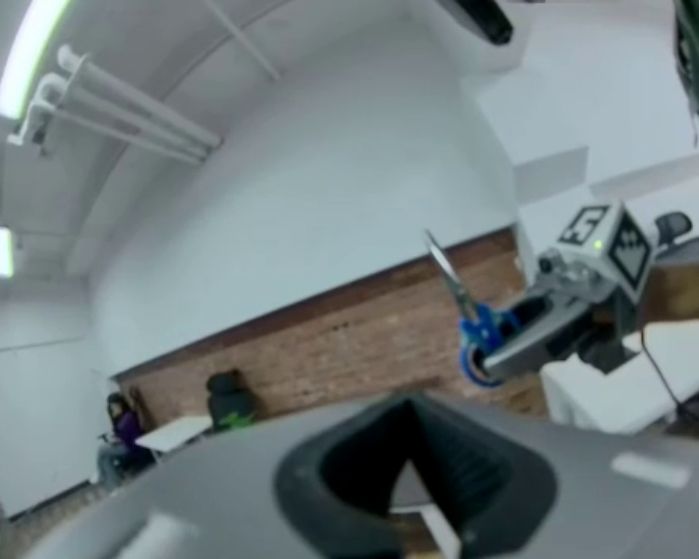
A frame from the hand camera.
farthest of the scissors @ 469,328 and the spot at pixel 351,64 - the spot at pixel 351,64
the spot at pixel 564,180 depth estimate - 736 mm
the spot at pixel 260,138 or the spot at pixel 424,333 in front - the spot at pixel 424,333
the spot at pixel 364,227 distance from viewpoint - 1189 mm
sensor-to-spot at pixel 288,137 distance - 1391 mm
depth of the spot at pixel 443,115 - 1040 mm
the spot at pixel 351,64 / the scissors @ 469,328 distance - 1821 mm
